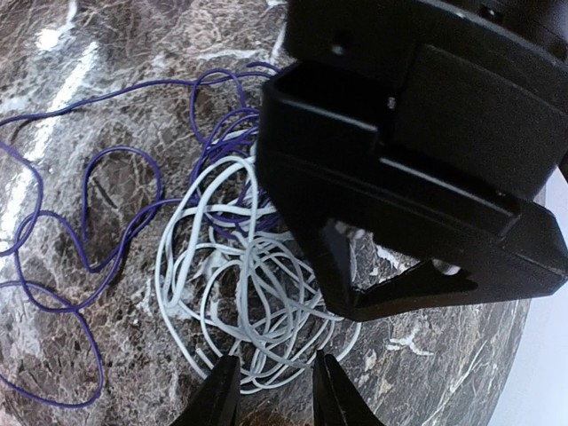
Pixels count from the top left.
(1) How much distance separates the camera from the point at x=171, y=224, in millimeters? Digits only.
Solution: 115
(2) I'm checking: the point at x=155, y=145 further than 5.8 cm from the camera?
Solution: yes
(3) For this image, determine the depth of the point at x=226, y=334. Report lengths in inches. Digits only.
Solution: 6
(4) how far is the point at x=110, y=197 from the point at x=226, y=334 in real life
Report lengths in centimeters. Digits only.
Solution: 8
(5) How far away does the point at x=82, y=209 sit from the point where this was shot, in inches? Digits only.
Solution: 4
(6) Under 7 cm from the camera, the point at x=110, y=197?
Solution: no
